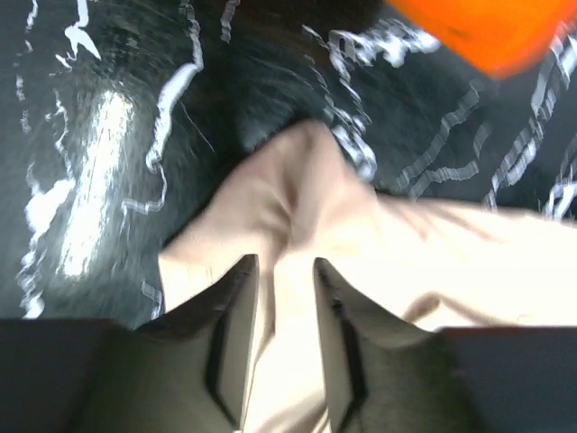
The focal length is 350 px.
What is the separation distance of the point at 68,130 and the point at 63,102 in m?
0.011

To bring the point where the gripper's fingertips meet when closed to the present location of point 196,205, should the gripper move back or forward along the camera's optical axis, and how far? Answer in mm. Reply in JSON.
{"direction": "forward", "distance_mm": 19}

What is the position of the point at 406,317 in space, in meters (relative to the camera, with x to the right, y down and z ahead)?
(0.074, 0.062, 0.222)

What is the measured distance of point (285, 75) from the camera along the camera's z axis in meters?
0.156

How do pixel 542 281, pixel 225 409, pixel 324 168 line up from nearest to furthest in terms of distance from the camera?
1. pixel 225 409
2. pixel 324 168
3. pixel 542 281

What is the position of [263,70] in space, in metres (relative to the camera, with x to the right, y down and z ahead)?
(-0.011, -0.065, 0.153)

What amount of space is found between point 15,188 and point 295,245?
0.408 feet

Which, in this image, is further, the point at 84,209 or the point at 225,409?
the point at 84,209

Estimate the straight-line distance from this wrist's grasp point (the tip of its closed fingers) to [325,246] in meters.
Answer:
0.038

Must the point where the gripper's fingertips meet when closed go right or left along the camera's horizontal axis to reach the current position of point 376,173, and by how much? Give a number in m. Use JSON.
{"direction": "right", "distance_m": 0.048}

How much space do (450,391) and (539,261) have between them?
255mm

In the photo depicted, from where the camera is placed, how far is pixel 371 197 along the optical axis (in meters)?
0.187

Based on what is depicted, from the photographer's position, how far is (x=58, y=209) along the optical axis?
0.152 meters

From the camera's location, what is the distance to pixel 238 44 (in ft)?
0.481

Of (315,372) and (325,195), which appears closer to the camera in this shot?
(325,195)

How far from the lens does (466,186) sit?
0.679ft

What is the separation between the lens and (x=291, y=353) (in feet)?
0.659

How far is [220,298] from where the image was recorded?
9.5 cm

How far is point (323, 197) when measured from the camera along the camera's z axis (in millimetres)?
172

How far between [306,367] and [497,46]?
0.603ft

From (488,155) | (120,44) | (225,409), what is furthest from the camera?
(488,155)

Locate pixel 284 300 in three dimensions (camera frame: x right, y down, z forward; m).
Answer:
(-0.003, 0.043, 0.186)

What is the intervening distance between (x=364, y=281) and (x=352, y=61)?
11.6 cm

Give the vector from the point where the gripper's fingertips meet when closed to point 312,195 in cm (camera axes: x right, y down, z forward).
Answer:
(1.3, -3.1, 2.2)

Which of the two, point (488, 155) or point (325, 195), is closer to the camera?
point (325, 195)

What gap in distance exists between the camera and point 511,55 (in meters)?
0.102
